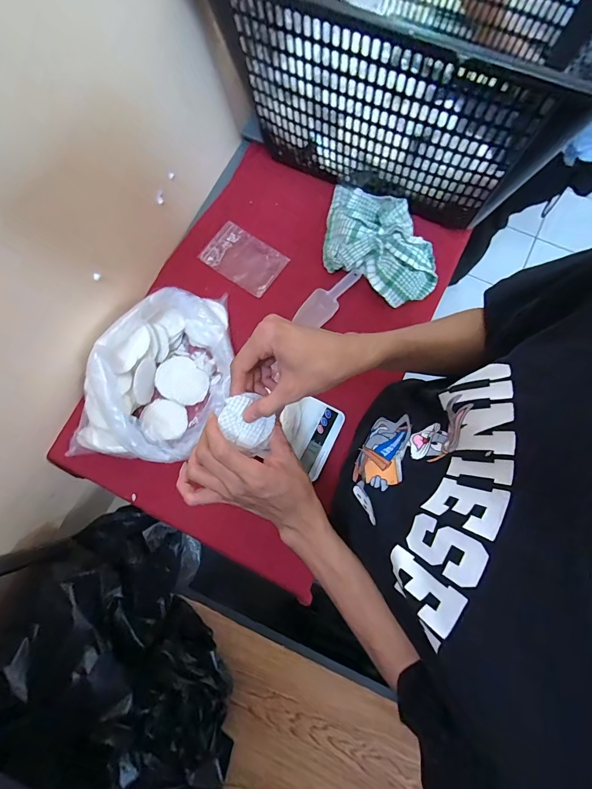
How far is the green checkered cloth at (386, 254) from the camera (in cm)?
65.9
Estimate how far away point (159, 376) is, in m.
0.533
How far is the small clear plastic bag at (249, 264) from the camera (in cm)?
69.2
